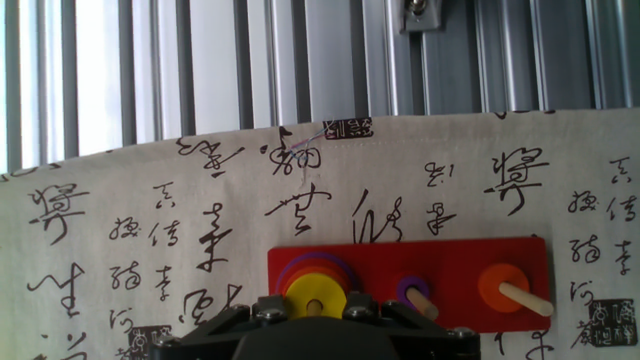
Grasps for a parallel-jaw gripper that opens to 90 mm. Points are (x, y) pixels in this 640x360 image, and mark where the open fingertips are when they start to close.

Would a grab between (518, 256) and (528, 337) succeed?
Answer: Yes

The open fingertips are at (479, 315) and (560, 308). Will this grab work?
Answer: Yes

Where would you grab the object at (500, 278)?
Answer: [[514, 253], [525, 341]]

